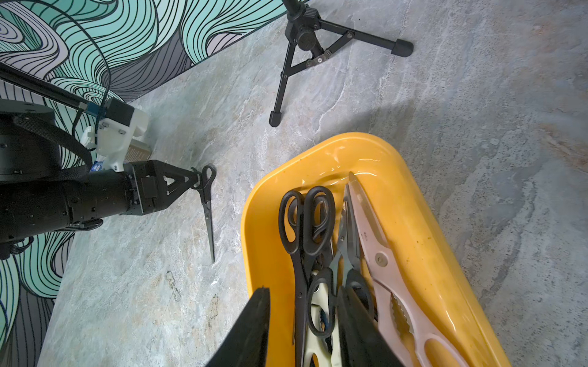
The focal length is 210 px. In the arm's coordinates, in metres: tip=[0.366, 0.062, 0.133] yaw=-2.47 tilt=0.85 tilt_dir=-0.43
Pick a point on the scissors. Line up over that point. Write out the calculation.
Scissors: at (305, 222)
Where the gripper would land: (353, 272)
Offset right in the image ~ -0.047 m
Offset up in the image ~ 0.041 m
Image right, in the arm's axes = (cos(yaw), sin(yaw)) = (cos(-2.47), sin(-2.47)) = (-0.783, -0.622)
Image up, in the arm's axes = (-sin(yaw), cos(yaw)) = (0.622, -0.783)
Move = offset right * image right + offset up * image up = -0.047 * (-0.783, -0.622) + 0.041 * (0.622, -0.783) = (0.062, -0.003) m
Goal = tip + move = (0.366, 0.062) + (0.062, -0.003) = (0.428, 0.059) m
Length of the move = sqrt(0.062**2 + (-0.003)**2) = 0.062 m
Lined up to begin with (within 0.02 m)? 0.062 >= 0.02, so no
